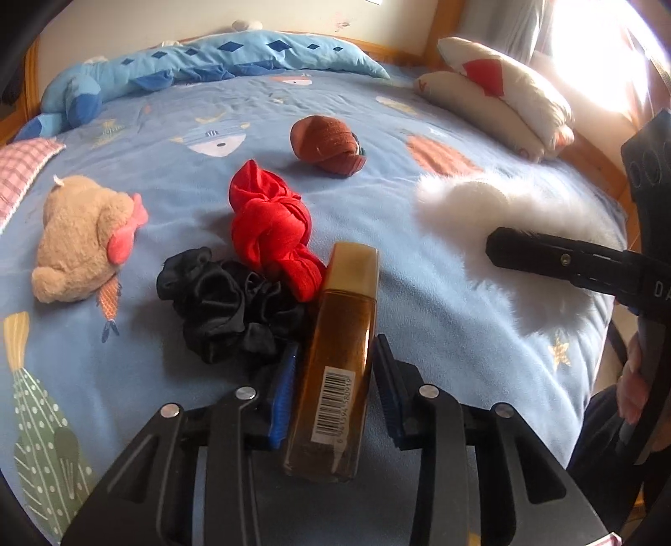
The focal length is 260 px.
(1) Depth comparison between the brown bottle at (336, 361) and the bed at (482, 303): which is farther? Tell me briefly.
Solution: The bed, by depth.
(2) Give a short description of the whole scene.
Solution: A black gripper reaches over a bed with a blue patterned cover, with an amber liquid-filled container between its jaws. Bunched fabric pieces in black, red and brown lie nearby, along with a tan plush toy and a fluffy white item. Pillows and a long blue plush sit towards the far end, and bright light comes in from the right.
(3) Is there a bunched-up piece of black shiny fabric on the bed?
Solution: Yes, there is.
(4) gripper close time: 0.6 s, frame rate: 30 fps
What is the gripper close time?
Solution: 0.6 s
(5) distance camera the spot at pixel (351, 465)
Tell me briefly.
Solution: 7.5 cm from the camera.
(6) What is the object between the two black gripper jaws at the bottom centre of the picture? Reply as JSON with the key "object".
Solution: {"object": "amber bottle with a gold cap"}
